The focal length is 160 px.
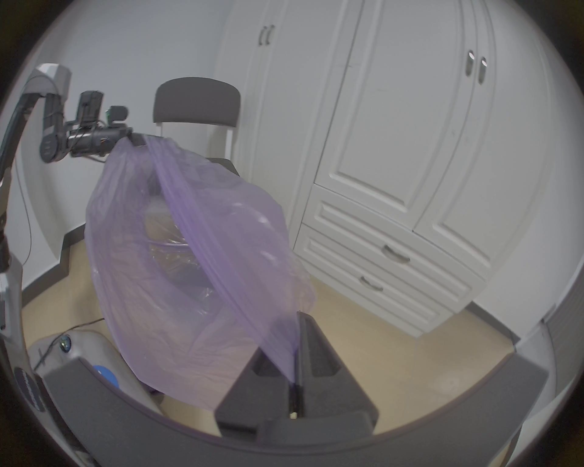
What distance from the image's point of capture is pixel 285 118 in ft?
1.770

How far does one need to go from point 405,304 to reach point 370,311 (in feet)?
0.603

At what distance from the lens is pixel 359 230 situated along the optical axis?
559 mm

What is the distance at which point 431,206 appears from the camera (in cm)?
39.3

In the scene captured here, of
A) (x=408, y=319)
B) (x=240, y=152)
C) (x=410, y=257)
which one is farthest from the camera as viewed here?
(x=240, y=152)

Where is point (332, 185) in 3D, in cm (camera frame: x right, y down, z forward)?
(15.2, -17.9, 55.7)

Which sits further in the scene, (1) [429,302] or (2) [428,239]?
(1) [429,302]

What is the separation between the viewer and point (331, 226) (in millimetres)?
622

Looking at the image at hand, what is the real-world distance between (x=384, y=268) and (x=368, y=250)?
9.7cm

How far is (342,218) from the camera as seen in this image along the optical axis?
0.580 metres

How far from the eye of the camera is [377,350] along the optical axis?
52.5 centimetres

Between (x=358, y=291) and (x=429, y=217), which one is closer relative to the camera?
(x=429, y=217)

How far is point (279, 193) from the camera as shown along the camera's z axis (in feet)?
2.321

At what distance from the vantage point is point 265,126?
0.601 metres

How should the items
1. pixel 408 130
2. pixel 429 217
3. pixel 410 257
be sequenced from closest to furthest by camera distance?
1. pixel 408 130
2. pixel 429 217
3. pixel 410 257

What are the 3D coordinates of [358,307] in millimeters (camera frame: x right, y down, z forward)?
(328, 360, 694)

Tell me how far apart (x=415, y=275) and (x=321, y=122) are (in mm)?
654

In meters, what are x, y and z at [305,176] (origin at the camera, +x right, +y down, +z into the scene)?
(0.055, -0.228, 0.604)

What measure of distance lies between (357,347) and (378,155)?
2.352 feet

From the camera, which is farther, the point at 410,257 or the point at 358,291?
the point at 358,291

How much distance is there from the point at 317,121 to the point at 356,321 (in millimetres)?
835

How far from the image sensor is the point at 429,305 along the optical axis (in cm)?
49.0

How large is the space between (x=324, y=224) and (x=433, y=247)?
0.417m
